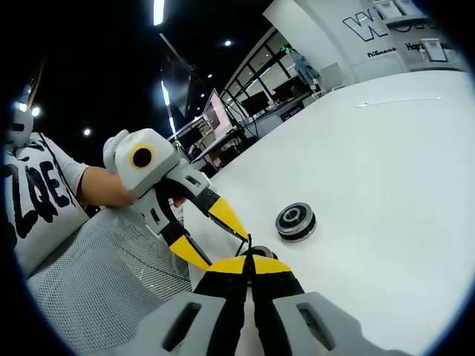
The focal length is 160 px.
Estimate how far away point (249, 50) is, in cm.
282.4
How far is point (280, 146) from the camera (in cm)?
46.6
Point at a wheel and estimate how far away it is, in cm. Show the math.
Location: (296, 221)
Endpoints: (278, 232), (313, 211)
Size in the image = √((313 − 278)² + (232 − 211)²) = 41 px
Real size ≈ 4.1 cm
Distance = focal length × real size / size in the image = 160 × 4.1 / 41 = 16.0 cm
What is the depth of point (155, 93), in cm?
259.8
